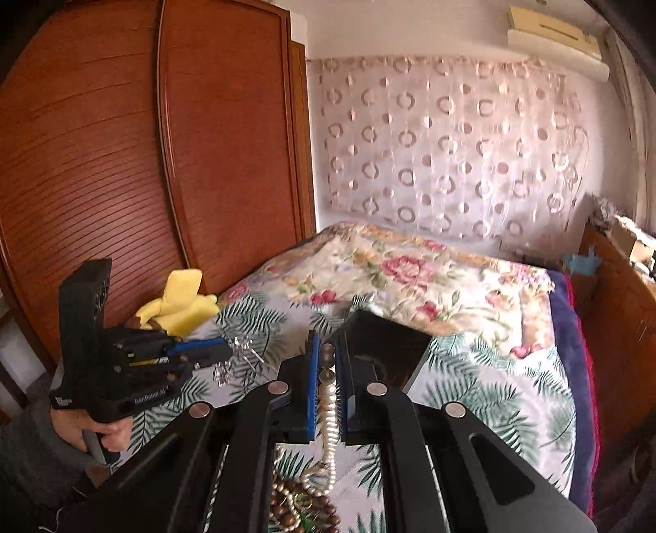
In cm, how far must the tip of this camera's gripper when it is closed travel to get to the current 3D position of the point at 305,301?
81.1

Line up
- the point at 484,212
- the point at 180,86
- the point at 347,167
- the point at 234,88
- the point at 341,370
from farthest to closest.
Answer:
the point at 347,167 → the point at 484,212 → the point at 234,88 → the point at 180,86 → the point at 341,370

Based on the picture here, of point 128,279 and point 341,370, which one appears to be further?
point 128,279

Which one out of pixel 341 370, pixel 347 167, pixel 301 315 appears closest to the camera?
pixel 341 370

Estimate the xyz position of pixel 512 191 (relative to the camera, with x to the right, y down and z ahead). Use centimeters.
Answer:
(140.1, -64.0, 144.5)

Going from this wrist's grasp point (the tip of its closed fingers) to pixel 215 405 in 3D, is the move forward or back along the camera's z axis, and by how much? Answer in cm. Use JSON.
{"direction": "forward", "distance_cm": 17.7}

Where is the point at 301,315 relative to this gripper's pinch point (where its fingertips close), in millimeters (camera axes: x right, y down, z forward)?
(-49, 38, 347)

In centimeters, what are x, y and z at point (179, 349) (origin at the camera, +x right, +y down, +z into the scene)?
(-13.4, 6.6, 19.4)

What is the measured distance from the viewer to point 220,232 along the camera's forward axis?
1000 mm

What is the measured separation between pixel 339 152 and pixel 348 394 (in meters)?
2.295

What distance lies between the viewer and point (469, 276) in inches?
41.88

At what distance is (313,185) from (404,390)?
2.308 metres

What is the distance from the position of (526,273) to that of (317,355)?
1388mm

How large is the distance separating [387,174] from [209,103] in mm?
1556

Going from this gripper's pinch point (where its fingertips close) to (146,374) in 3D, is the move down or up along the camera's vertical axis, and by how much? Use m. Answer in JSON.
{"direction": "down", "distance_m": 0.037}

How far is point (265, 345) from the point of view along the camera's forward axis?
16.27 inches

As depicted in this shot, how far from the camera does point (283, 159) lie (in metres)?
1.205

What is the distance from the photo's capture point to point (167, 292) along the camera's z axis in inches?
23.17

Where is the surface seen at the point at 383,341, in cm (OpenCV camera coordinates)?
(8.7, 9.9, 37.0)

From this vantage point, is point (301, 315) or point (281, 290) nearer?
point (301, 315)

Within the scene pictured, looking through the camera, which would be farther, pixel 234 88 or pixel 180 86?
pixel 234 88

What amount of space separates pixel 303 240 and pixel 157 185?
950 millimetres

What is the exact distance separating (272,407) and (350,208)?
232.7 cm

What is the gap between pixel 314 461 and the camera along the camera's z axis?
0.783 feet

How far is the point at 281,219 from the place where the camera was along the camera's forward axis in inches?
52.10

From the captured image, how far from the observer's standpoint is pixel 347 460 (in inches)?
9.34

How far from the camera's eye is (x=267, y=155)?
3.630ft
